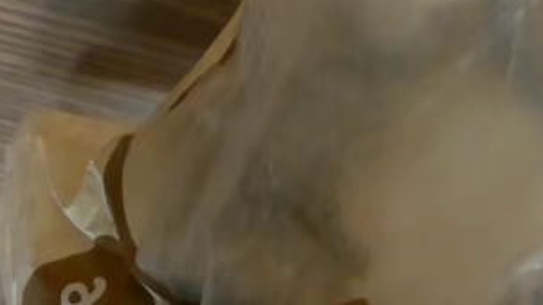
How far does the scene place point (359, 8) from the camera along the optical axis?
0.591ft

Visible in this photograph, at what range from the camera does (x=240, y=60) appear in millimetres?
190

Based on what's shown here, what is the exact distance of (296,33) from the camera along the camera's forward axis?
0.183m

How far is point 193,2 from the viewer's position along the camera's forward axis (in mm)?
187

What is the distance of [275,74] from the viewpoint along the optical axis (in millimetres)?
185

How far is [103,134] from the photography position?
200 millimetres

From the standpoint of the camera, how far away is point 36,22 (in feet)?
0.619

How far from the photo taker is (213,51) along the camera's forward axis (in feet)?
0.633

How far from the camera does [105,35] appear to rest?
0.191 metres

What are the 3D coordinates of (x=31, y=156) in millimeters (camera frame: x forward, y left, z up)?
(200, 82, -1)

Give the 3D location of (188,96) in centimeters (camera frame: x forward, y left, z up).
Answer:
(19.4, 2.7, 1.9)
